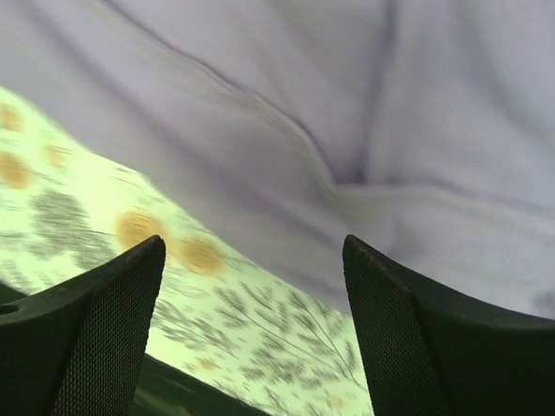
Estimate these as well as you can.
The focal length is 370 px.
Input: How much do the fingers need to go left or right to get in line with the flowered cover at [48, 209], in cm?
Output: left 14.5 cm
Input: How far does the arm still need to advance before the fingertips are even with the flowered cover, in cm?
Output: 7.6 cm
